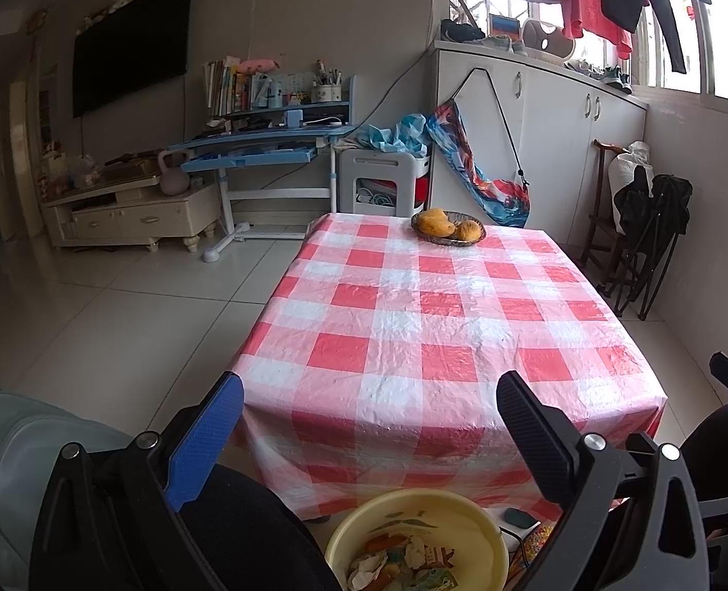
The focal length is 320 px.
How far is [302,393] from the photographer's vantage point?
0.275 meters

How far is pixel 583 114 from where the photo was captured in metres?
1.068

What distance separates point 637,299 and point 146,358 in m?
2.164

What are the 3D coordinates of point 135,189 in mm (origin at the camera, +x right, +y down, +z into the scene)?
(-1266, -573, 1336)

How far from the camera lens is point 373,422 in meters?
0.257

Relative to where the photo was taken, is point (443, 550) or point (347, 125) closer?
point (443, 550)

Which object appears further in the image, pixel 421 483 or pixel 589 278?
pixel 589 278

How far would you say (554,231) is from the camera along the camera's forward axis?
56.36 inches

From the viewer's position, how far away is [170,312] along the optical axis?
42.60 inches

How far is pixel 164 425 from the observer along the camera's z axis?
2.184ft

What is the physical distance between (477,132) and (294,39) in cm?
104.6

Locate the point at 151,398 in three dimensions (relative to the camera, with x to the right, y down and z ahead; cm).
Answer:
(-62.1, 30.5, 73.6)

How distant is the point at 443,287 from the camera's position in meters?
0.440

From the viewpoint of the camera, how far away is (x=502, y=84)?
1.066 metres

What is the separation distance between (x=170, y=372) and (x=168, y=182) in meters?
1.014

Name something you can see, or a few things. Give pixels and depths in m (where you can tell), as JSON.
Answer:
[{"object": "grey chair", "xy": [22, 459]}, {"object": "yellow basin", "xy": [478, 531], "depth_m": 0.318}]

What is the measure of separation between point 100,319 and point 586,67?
2731mm
